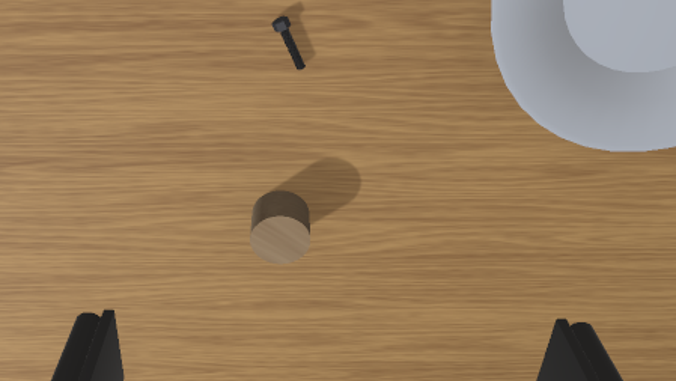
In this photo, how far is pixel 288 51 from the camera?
10.55 inches

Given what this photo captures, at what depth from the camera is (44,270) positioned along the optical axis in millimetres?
324

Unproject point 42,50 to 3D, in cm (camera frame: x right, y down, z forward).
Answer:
(-12.3, -5.9, 26.0)

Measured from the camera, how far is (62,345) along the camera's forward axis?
355mm

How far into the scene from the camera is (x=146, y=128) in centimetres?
28.3

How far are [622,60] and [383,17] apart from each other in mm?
102

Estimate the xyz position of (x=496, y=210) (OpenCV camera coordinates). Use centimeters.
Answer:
(7.7, 1.0, 32.1)

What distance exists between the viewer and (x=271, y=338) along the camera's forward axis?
36.1cm

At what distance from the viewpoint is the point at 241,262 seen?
33.0cm

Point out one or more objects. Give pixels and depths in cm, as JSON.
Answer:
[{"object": "plate", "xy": [636, 26], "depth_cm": 26.9}, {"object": "cylinder", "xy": [280, 228], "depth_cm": 29.3}, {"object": "bolt", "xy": [283, 30], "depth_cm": 25.8}]

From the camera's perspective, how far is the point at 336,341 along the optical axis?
366mm

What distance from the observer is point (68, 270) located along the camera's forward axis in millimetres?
325
